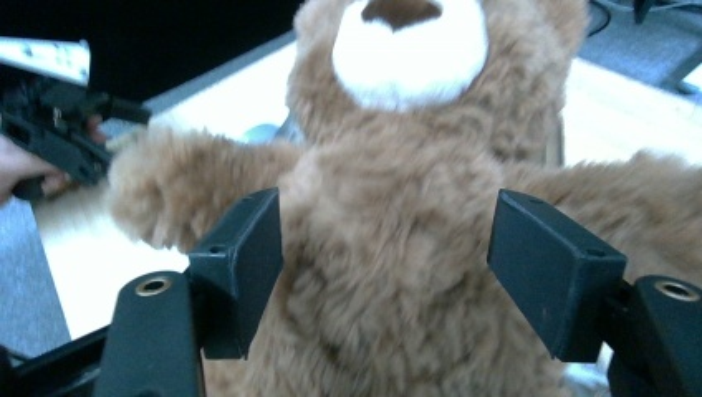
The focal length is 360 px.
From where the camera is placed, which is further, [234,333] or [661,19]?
[661,19]

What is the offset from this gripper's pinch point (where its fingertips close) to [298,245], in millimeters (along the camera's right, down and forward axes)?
(-26, 10, 9)

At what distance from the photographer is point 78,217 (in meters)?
0.37

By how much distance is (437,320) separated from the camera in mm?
116

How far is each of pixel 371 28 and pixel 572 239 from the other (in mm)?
109

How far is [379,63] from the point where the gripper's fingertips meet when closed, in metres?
0.07

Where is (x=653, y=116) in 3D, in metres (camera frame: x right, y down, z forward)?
(0.316, -0.085, 0.373)

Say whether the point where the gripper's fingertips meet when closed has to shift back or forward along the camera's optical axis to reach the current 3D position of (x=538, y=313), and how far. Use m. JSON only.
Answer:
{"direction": "back", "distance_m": 0.035}

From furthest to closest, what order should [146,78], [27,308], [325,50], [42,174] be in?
1. [146,78]
2. [27,308]
3. [42,174]
4. [325,50]

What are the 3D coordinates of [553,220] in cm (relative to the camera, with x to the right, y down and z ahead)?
(4.4, 0.5, 7.8)

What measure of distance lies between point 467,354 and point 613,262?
65mm

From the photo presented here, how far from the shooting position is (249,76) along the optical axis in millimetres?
494

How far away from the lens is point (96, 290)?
32.0cm

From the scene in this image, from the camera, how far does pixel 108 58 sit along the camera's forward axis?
1.14 metres

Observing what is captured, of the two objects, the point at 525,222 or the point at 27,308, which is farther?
the point at 27,308

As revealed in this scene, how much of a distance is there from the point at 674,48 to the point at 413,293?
6.106 ft

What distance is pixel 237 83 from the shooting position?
48.8 centimetres

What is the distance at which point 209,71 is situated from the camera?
1.36 metres

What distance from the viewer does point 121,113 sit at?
1.343 feet

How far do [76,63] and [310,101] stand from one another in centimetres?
27.1

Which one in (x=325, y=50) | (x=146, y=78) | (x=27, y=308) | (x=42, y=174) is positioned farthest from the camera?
(x=146, y=78)

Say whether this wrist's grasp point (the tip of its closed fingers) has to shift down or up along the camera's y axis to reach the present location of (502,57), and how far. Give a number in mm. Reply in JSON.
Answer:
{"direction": "up", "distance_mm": 63}

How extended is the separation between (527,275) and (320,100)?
0.375 feet

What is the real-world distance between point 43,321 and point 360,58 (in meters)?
1.26

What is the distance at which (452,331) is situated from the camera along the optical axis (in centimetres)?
11.6

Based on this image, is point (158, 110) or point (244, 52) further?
point (244, 52)

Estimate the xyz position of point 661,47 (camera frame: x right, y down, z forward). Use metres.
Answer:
(1.209, -0.588, 1.391)
